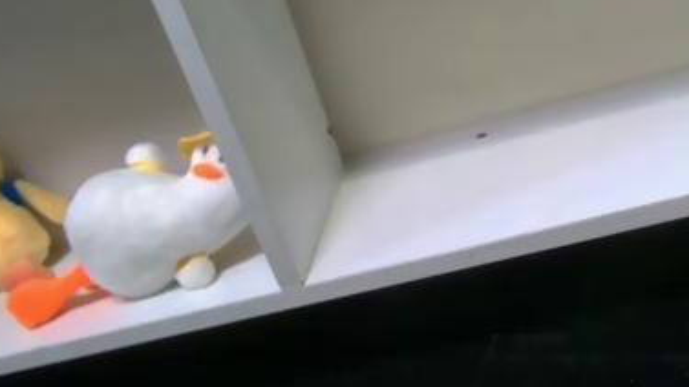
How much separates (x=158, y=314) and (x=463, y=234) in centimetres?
17.6

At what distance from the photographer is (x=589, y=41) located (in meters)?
0.45

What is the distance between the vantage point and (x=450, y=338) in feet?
1.25

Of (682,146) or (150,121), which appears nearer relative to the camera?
(682,146)

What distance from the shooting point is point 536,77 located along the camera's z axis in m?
0.47

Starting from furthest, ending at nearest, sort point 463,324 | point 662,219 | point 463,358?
point 463,324
point 463,358
point 662,219

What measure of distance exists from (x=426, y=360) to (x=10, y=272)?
29.7 centimetres

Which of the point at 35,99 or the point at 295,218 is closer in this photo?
the point at 295,218

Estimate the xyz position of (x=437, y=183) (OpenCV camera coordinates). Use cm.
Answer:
(6.3, -0.7, 39.6)

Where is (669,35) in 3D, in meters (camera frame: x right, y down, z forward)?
(0.254, -0.125, 0.442)

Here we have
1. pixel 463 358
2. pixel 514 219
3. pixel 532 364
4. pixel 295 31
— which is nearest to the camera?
pixel 514 219

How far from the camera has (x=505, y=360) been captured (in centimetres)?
34.5

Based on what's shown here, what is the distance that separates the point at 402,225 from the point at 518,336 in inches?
4.02

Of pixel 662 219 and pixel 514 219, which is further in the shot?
pixel 514 219

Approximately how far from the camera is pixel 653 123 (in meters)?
0.37

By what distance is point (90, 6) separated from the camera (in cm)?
44.6

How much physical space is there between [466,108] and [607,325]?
21.4 centimetres

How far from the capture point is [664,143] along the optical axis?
339 mm

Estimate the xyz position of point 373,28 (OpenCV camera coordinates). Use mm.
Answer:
(24, -124, 461)

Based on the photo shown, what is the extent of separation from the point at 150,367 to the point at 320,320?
137mm

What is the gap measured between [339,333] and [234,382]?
7.8cm

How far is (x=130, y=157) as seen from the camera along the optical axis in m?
0.39

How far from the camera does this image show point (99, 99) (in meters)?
0.47
